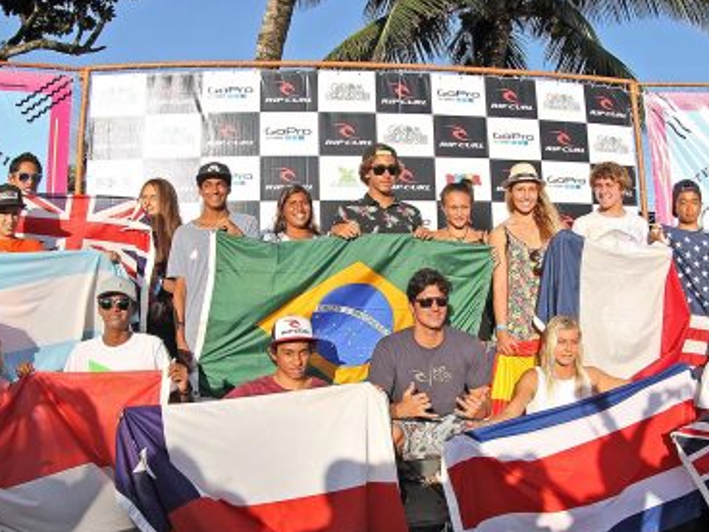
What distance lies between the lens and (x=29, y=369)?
4.23 meters

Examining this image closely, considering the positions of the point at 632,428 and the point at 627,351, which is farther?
the point at 627,351

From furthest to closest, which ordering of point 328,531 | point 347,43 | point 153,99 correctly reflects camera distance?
point 347,43 > point 153,99 > point 328,531

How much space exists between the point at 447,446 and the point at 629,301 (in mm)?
2418

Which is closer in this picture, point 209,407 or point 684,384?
point 209,407

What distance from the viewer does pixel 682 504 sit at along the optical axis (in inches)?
174

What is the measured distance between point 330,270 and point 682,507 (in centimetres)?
270

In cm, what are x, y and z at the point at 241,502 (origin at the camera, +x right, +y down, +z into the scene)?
(-53, 111, 366)

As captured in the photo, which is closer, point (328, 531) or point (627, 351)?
point (328, 531)

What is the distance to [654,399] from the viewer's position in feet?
14.5

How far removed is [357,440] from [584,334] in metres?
2.41

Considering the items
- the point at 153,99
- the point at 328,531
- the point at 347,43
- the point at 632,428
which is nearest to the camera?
the point at 328,531

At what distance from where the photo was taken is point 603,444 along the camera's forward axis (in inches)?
167

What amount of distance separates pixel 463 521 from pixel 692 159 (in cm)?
527

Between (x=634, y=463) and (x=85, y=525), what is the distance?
2.92m

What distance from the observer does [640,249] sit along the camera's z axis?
18.8 feet

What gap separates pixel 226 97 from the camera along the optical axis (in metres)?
7.06

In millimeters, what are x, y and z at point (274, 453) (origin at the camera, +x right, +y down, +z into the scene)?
(-382, 898, 3736)

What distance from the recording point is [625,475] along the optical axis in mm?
4292

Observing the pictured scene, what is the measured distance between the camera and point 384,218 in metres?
5.82

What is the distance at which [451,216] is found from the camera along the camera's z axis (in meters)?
5.72

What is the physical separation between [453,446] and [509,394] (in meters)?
1.41

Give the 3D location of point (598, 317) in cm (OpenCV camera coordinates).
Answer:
(173, 37, 559)
